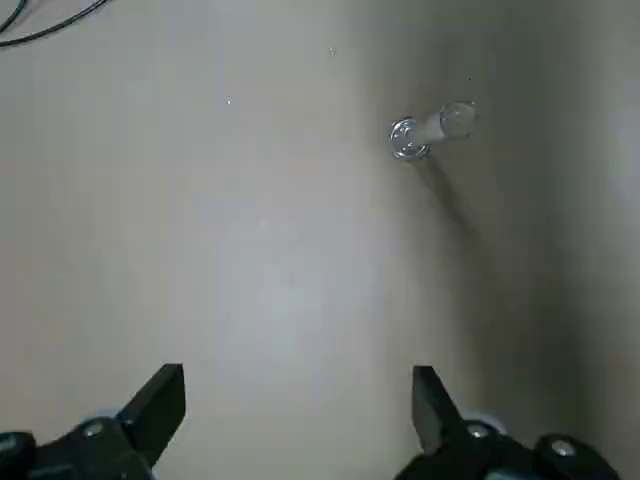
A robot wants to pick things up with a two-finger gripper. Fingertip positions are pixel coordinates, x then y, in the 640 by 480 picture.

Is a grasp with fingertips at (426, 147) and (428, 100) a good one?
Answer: No

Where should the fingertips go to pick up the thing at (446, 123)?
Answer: [[426, 122], [474, 123]]

